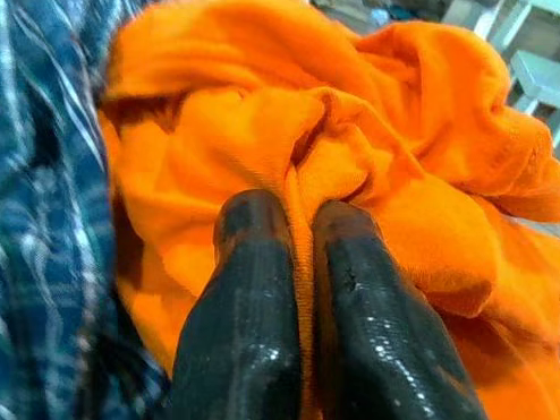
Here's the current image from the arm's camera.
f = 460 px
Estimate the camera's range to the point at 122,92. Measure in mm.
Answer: Around 167 mm.
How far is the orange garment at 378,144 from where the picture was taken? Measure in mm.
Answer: Approximately 120 mm.
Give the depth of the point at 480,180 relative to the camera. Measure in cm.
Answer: Maybe 13.2 cm.
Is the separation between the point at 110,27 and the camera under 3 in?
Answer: Nope.
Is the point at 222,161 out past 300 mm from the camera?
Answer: Nope.
